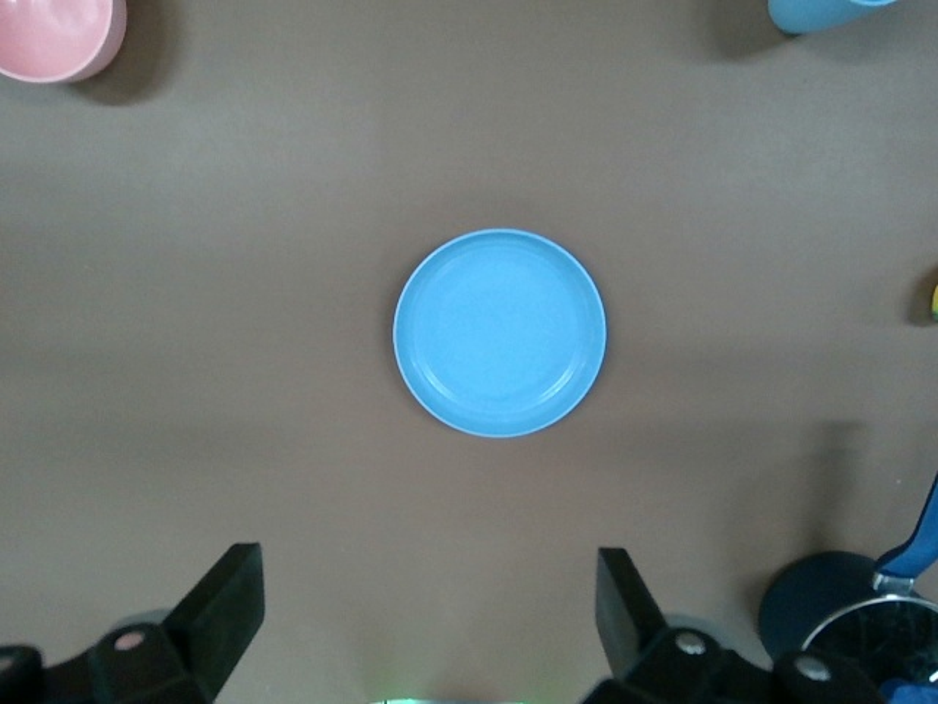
need to line the fingers up with the blue plate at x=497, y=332, which way, left or right? Tell me briefly. Answer: Should be right.
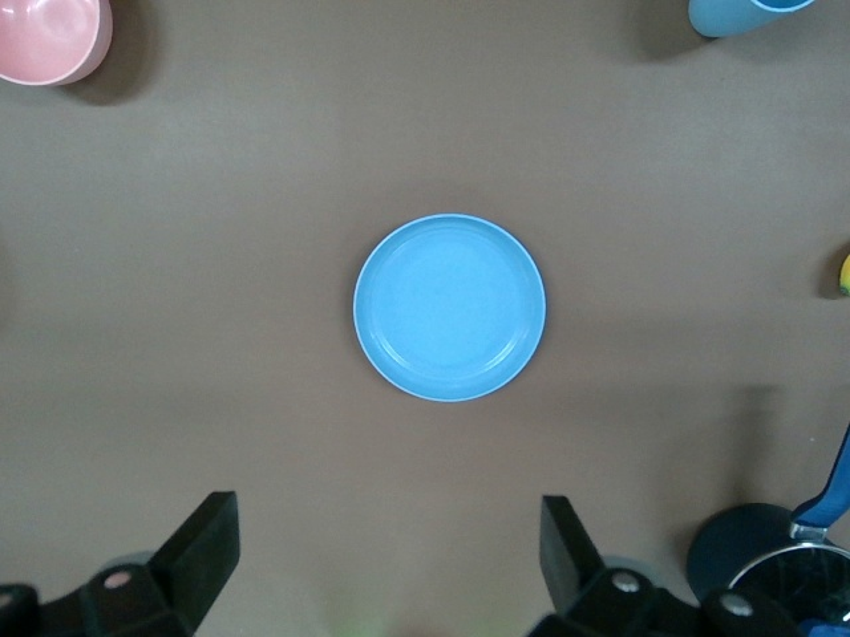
need to line the fingers up with the blue plate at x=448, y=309, which way, left or right? Tell me briefly. Answer: Should be right.
